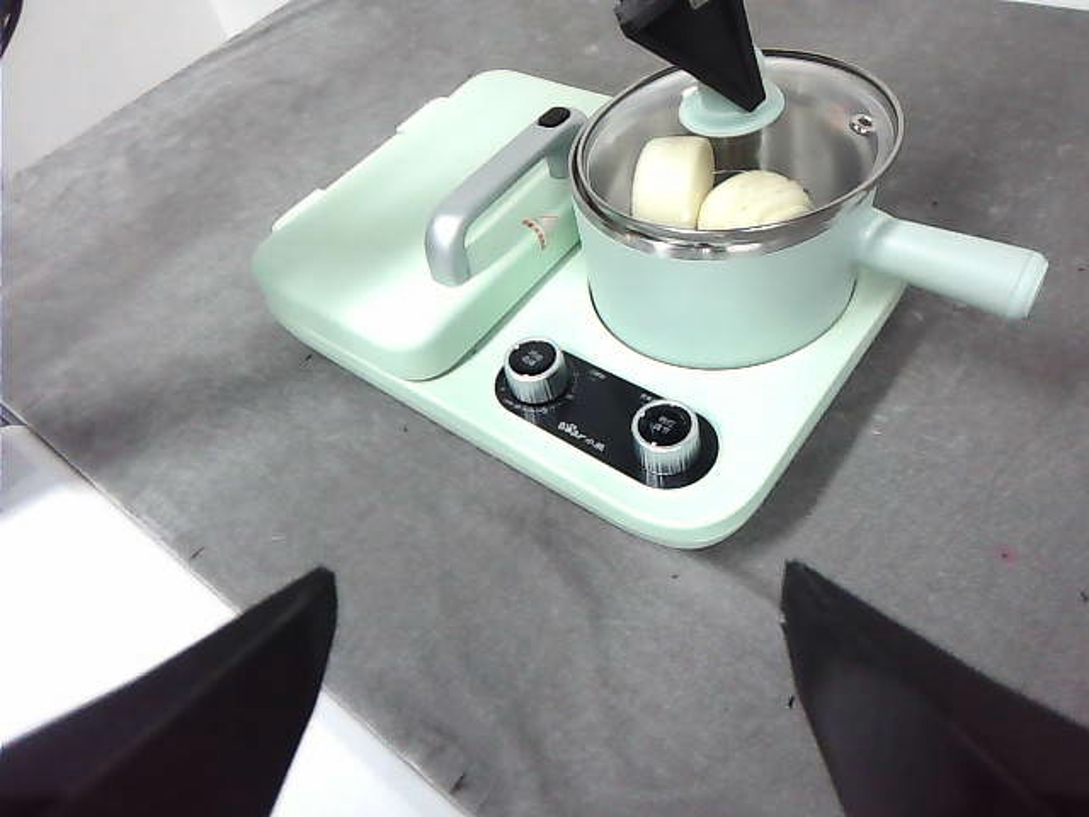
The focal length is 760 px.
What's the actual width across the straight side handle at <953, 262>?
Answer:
About 2.8 cm.
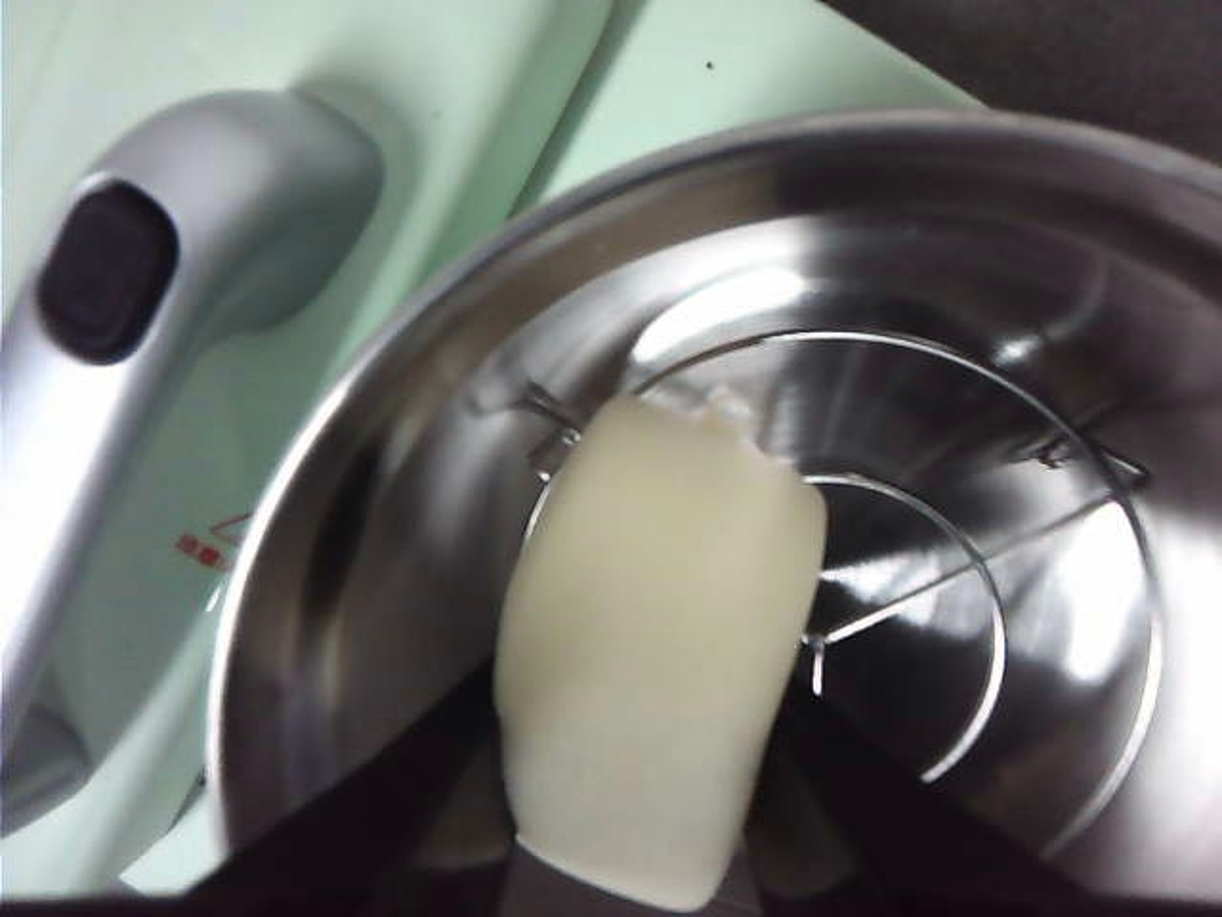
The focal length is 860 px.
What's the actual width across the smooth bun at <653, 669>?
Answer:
About 3.2 cm.
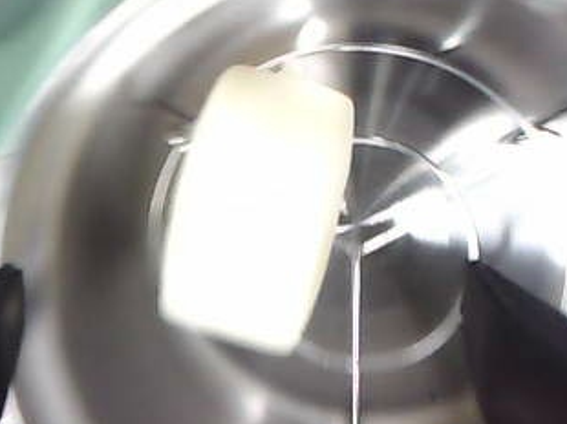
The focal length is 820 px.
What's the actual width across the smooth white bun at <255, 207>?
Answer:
About 3.7 cm.
